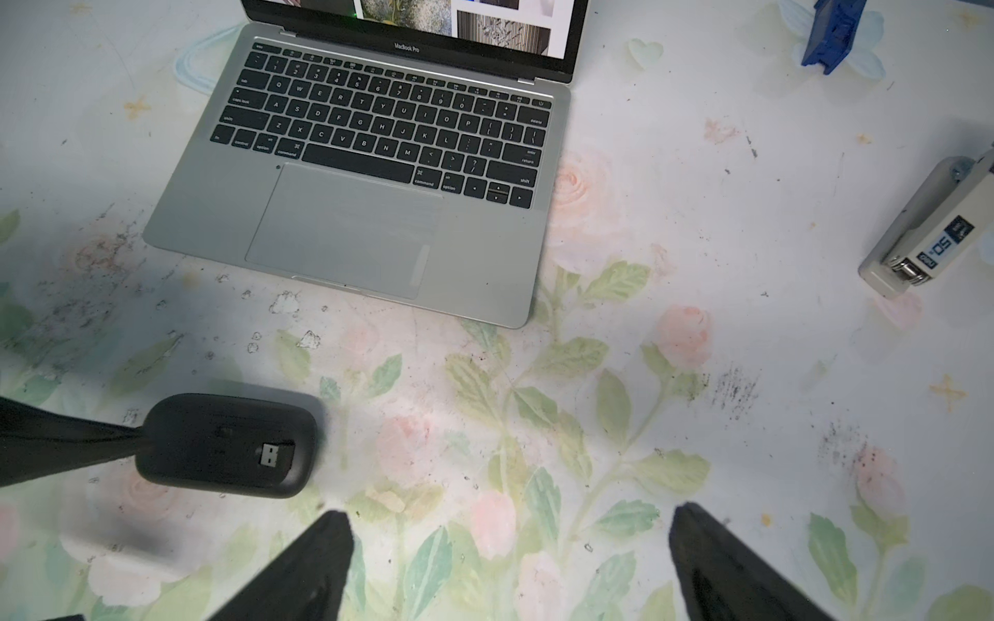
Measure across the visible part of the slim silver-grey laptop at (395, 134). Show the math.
Physical size: about 31.9 cm
Endpoints: (210, 98), (558, 166)
Size in the image = sqrt((558 - 210)^2 + (166 - 98)^2) = 355 px
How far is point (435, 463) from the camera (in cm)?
24.9
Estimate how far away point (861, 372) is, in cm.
26.5
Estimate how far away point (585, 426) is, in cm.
25.5
